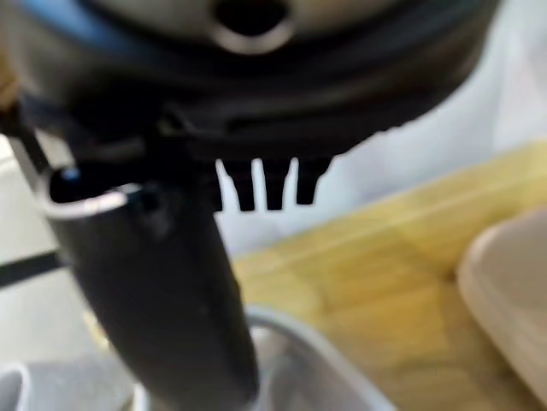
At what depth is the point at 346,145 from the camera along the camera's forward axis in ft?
0.219

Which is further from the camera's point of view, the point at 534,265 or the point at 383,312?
the point at 383,312

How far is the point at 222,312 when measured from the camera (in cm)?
6.9

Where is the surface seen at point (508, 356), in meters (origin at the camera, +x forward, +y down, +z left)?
(0.112, 0.063, -0.103)

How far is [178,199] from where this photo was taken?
0.182 feet

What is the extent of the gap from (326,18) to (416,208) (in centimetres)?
18.4

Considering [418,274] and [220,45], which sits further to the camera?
[418,274]

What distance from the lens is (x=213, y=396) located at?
7.5 cm

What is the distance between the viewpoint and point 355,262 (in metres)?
0.211

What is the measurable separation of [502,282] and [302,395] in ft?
0.436

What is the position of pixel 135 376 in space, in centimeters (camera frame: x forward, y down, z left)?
(6.8, 4.3, 3.7)

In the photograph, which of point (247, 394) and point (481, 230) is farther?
point (481, 230)

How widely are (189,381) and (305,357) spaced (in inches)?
4.49

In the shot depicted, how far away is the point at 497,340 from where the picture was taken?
4.71 inches

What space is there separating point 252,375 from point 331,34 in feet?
0.294

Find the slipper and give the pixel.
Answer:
(291,367)

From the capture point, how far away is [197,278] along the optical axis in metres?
0.062

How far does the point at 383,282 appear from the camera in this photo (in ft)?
0.669
